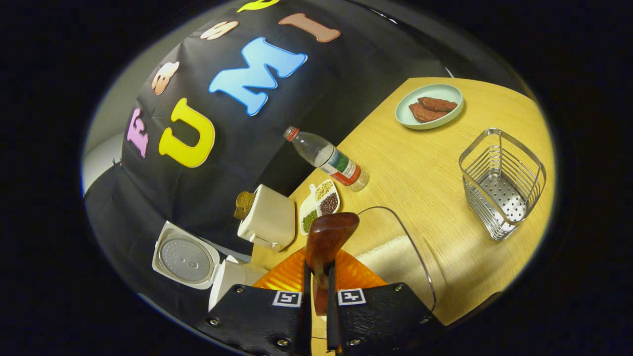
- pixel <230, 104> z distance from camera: 53 centimeters.
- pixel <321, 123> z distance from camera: 62 centimeters.
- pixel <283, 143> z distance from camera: 65 centimeters.
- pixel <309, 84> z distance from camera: 53 centimeters.
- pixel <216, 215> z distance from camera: 77 centimeters.
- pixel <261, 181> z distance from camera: 72 centimeters.
